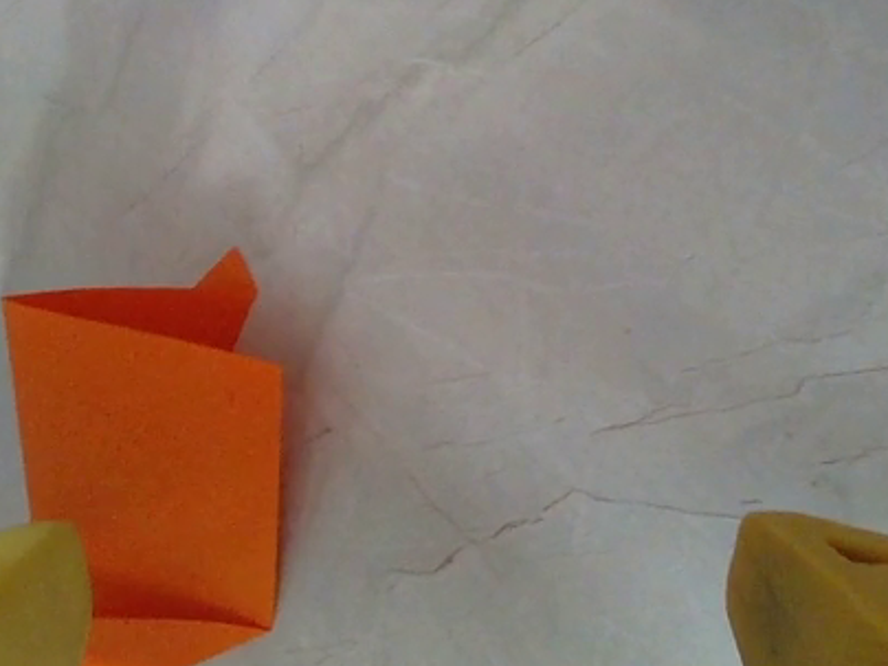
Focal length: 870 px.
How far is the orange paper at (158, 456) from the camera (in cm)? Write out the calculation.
True span ~ 12.6 cm
Endpoints: (125, 292), (200, 660)
Apparent span = sqrt((200 - 125)**2 + (660 - 292)**2) = 376 px
Depth = focal length * true span / apparent span = 870 * 12.6 / 376 = 29.2 cm
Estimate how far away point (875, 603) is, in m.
0.069
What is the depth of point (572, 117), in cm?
21.6
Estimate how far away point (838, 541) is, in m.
0.081
